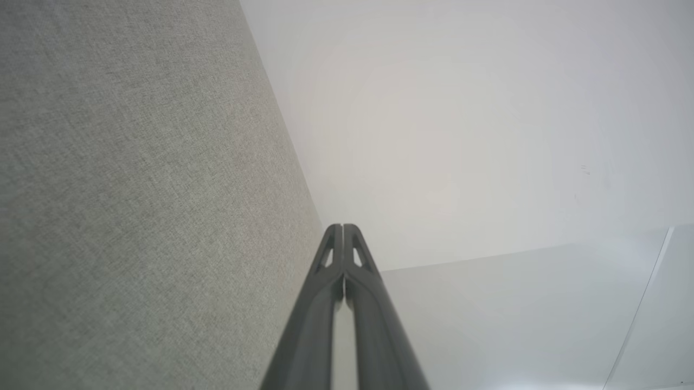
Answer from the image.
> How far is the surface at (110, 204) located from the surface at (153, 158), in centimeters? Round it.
4
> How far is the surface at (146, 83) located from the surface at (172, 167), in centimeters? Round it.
6
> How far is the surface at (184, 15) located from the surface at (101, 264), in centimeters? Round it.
22
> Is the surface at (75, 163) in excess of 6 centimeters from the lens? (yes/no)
yes
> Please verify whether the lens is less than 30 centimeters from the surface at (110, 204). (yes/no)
yes
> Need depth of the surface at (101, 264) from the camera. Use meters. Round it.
0.13
